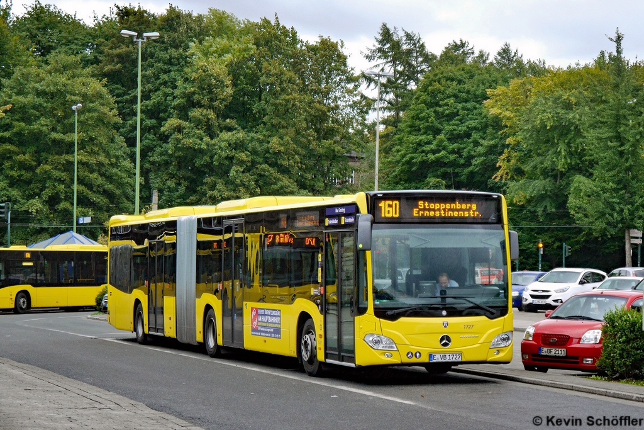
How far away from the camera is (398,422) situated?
10.4 meters

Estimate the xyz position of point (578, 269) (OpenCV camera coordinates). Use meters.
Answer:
(10.74, 2.29, 40.31)

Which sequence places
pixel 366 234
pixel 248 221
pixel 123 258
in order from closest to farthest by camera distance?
pixel 366 234 < pixel 248 221 < pixel 123 258

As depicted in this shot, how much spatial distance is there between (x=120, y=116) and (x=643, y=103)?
111ft

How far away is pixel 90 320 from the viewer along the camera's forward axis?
36.8m

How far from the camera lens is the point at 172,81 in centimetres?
6397

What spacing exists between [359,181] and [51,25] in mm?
25693

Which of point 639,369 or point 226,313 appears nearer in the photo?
point 639,369

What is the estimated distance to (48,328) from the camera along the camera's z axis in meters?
30.9

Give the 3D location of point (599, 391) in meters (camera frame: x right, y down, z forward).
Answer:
(3.68, 2.35, 12.80)

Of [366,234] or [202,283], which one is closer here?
[366,234]

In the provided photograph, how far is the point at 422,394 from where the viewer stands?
13.0 m

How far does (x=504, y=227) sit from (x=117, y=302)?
48.0ft

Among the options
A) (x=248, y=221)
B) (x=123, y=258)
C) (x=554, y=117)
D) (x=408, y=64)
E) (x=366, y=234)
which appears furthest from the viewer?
(x=408, y=64)

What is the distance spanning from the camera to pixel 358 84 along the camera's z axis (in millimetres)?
66062

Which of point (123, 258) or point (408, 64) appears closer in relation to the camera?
point (123, 258)

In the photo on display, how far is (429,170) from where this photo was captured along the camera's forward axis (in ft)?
232

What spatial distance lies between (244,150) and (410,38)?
25463 millimetres

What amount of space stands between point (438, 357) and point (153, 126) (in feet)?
173

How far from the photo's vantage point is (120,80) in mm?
67250

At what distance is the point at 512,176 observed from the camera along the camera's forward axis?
221ft

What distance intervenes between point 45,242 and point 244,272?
31726 millimetres

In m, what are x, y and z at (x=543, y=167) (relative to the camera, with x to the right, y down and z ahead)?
(14.23, -3.08, 62.09)
